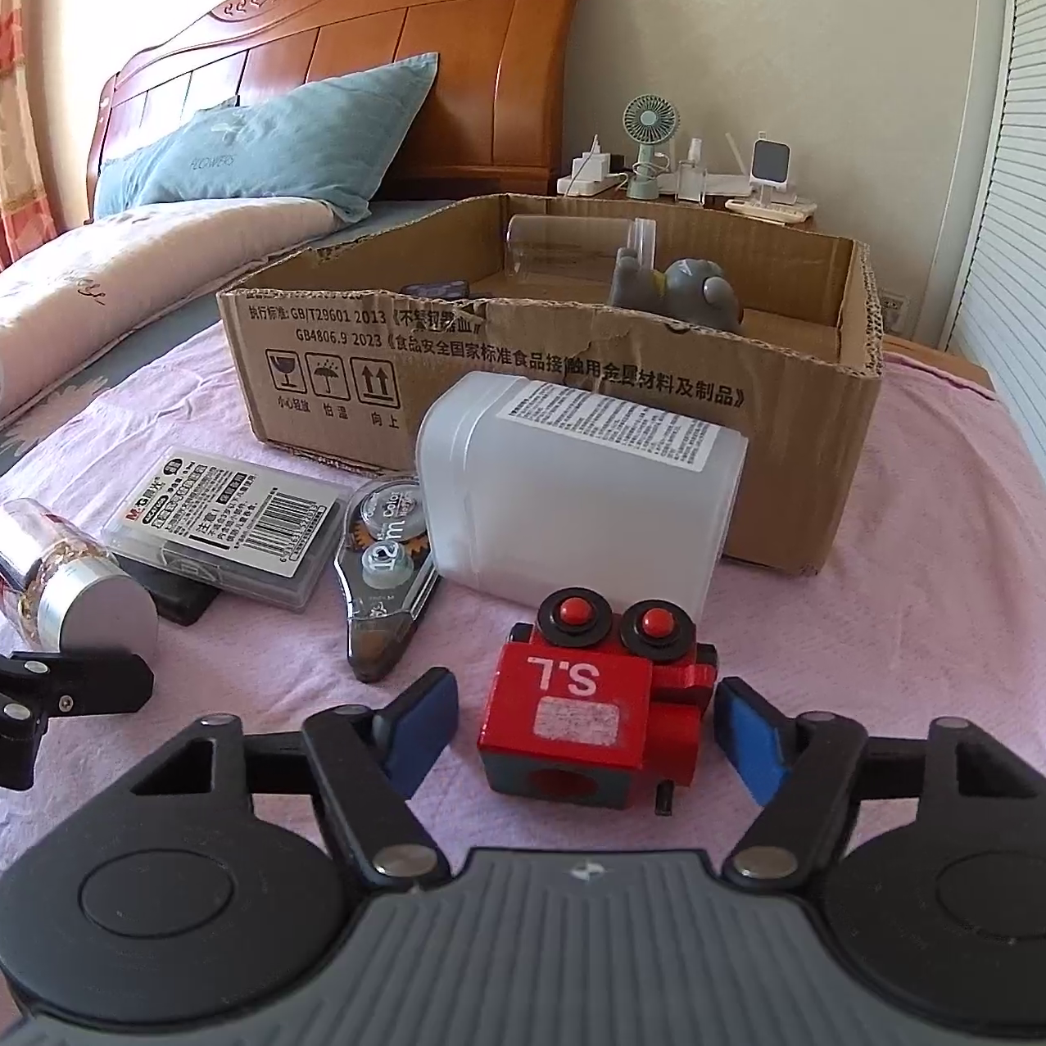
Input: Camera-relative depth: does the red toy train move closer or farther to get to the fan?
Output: farther
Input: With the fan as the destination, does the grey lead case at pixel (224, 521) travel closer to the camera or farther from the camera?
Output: farther
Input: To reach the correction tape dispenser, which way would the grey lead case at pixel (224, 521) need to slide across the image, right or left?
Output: right
